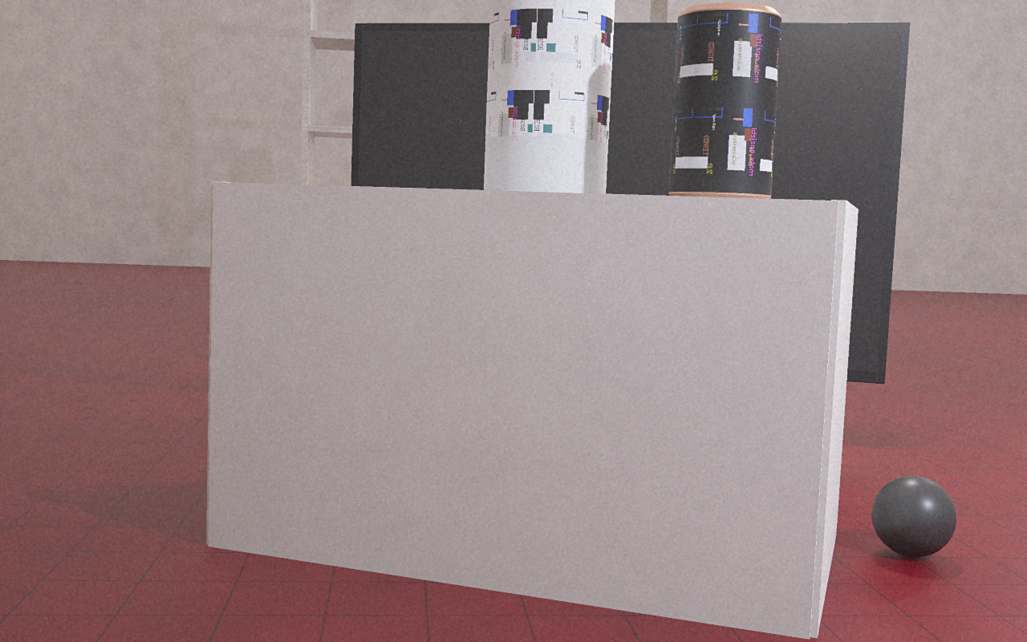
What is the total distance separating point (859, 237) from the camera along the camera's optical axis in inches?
45.13

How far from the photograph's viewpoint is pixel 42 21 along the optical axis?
4.098 meters

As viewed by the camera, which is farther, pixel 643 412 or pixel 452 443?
pixel 452 443

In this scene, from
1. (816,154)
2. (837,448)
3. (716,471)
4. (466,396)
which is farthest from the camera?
(816,154)

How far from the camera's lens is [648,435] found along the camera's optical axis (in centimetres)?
63.4

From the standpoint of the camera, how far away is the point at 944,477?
1.040 m

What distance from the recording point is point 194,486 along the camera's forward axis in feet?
2.936

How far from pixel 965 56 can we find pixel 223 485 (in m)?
4.420

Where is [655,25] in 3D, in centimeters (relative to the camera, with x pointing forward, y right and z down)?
(117.7, 15.2, -31.7)

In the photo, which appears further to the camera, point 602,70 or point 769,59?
point 602,70

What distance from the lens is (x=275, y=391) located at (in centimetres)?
71.2

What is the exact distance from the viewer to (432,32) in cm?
123.4

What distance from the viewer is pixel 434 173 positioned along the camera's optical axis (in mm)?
1246

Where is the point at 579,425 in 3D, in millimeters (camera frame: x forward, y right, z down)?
(647, 39, 62)

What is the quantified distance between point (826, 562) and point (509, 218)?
28.3cm

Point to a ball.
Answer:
[914, 516]

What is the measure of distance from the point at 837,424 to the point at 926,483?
0.125 m

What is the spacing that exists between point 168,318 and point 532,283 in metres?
1.740
